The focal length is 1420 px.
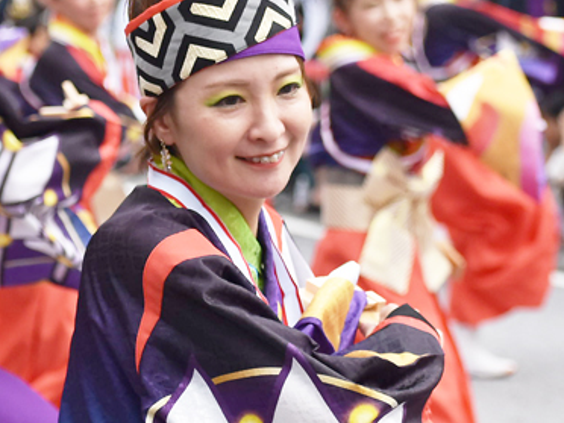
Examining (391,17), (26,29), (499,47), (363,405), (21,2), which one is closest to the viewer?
(363,405)

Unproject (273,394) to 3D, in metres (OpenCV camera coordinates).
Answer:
(-0.01, 0.22, 1.68)

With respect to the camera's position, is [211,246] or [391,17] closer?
[211,246]

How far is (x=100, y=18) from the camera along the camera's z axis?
4970 mm

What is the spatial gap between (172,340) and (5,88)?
46.0 inches

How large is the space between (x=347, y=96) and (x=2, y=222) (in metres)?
1.55

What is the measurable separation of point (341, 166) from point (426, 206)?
0.95 ft

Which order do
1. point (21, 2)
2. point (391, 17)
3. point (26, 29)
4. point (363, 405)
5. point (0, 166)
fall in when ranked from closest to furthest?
point (363, 405) < point (0, 166) < point (391, 17) < point (26, 29) < point (21, 2)

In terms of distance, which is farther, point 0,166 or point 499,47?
point 499,47

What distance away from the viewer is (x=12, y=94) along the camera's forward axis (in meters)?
2.76

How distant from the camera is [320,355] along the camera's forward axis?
1.71 meters

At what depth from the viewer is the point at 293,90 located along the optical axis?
1887 mm

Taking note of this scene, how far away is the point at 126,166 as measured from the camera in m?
4.61

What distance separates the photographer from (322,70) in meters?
5.07

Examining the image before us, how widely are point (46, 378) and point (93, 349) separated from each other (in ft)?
7.53

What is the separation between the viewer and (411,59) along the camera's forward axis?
6437 mm

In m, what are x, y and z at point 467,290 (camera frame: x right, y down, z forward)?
(0.78, 0.33, 5.97)

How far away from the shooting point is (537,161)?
208 inches

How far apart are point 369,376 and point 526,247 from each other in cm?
408

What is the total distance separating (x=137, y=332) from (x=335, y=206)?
8.76 feet

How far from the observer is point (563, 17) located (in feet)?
33.4

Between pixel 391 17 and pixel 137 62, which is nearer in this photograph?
pixel 137 62

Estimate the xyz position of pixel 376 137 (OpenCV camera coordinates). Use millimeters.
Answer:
(285, -223, 4291)
